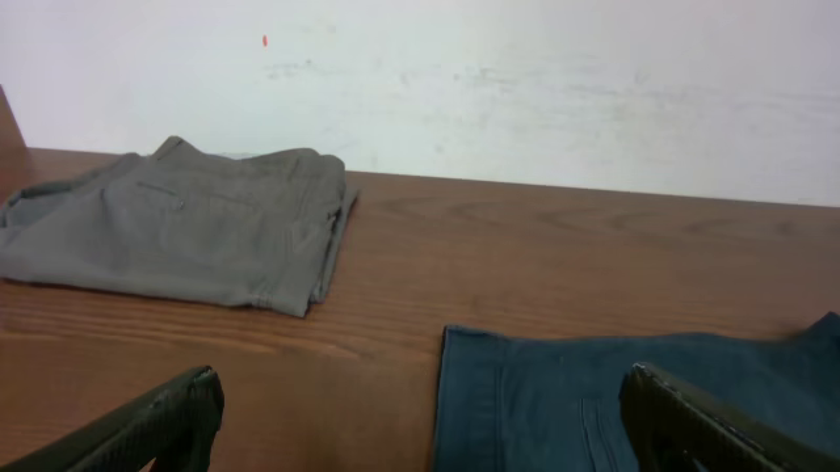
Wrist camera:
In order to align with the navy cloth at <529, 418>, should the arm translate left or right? Right
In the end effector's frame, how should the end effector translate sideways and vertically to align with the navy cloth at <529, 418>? Right 0.071m, down 0.159m
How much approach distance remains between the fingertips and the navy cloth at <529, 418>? 0.129m
